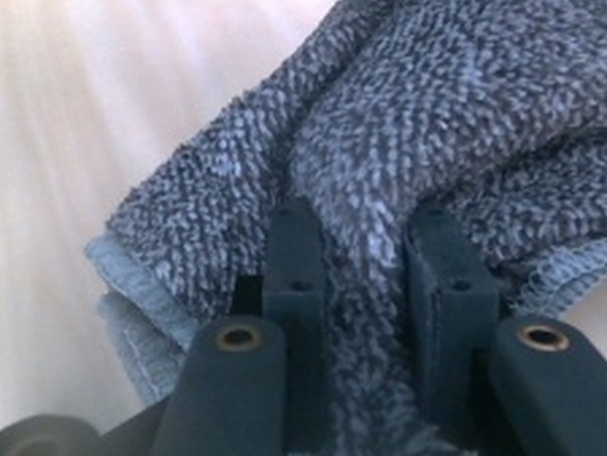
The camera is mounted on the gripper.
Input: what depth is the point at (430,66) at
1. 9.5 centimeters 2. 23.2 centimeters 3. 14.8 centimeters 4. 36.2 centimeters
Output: 1
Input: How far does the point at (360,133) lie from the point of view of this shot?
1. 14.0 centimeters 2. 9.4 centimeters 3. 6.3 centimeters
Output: 2
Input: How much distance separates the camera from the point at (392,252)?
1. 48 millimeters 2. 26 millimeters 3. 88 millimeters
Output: 3
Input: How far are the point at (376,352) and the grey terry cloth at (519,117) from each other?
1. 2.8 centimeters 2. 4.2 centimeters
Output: 2
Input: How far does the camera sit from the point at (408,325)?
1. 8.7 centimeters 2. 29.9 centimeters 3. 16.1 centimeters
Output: 1
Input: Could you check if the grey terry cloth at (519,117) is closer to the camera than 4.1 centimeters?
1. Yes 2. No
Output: 2
